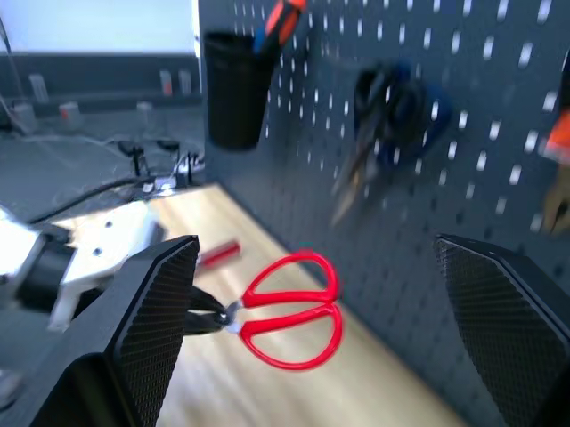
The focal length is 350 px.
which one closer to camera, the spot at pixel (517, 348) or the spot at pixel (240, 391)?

The spot at pixel (517, 348), it seems.

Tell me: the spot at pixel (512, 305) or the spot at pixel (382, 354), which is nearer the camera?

It looks like the spot at pixel (512, 305) is nearer.

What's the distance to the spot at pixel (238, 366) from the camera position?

Approximately 372 mm.

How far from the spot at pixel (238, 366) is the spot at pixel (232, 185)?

305 mm

